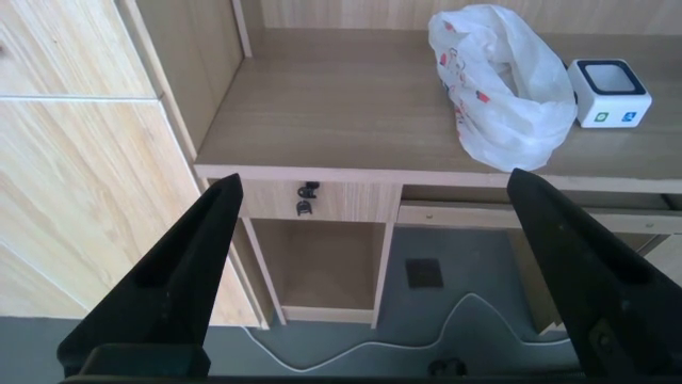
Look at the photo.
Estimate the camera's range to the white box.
55.0 cm

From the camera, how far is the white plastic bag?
44.1 cm

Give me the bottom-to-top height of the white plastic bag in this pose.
13.0 cm

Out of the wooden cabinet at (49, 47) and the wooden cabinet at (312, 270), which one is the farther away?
The wooden cabinet at (312, 270)

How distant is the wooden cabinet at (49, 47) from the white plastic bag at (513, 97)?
55.0 cm

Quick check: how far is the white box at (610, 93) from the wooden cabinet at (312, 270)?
78.9 cm

